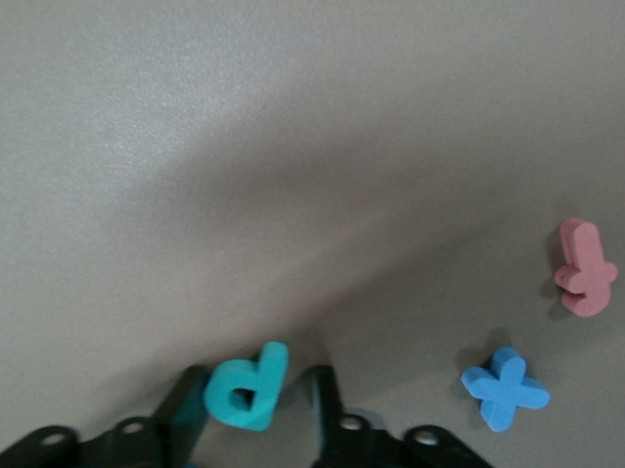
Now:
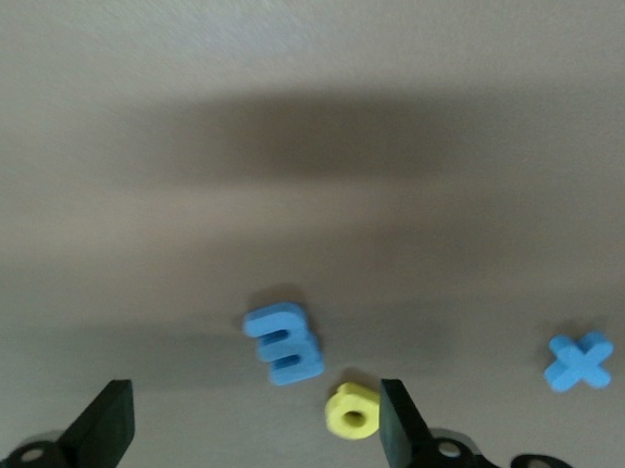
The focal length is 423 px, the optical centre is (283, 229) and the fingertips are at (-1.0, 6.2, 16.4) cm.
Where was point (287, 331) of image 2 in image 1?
out of view
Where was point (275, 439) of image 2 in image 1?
out of view
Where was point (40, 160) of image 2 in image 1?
out of view
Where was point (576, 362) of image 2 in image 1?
[496, 392]
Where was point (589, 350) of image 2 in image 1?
[500, 373]
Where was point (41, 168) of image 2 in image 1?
out of view
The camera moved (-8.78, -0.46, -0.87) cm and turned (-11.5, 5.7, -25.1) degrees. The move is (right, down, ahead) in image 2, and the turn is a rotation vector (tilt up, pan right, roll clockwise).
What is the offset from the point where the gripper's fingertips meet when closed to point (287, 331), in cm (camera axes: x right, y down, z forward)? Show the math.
In image 1: out of view, so can't triangulate
Depth: about 17.7 cm
Right of the camera = (x - centre x) * depth / focal length = (287 - 283) * 17.7 / 423 = 0.2 cm
Down from the camera = (y - centre y) * depth / focal length = (331 - 229) * 17.7 / 423 = 4.3 cm
From the fingertips = (right, down, depth) - fingertips = (0.2, 4.3, 17.7) - (-1.0, 6.2, 16.4) = (1.2, -1.9, 1.3) cm
Would the fingertips close on that exact spot? no
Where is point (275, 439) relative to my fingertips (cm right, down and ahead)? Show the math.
In image 1: out of view, so can't triangulate
Depth: about 20.5 cm
Right of the camera = (x - centre x) * depth / focal length = (275 - 283) * 20.5 / 423 = -0.4 cm
Down from the camera = (y - centre y) * depth / focal length = (439 - 229) * 20.5 / 423 = 10.2 cm
From the fingertips = (right, down, depth) - fingertips = (-0.4, 10.2, 20.5) - (-1.0, 6.2, 16.4) = (0.6, 4.0, 4.1) cm
Would the fingertips close on that exact spot? no
